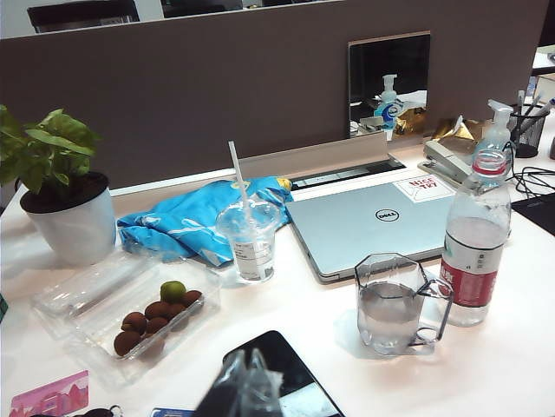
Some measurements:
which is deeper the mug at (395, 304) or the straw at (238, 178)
Probably the straw.
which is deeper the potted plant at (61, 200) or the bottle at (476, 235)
Probably the potted plant.
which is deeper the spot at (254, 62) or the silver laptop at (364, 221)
Probably the spot at (254, 62).
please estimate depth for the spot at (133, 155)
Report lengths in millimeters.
About 858 millimeters from the camera.
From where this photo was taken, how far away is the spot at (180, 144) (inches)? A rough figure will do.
Around 34 inches.
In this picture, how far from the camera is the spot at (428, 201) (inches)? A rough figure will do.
Depth: 29 inches.
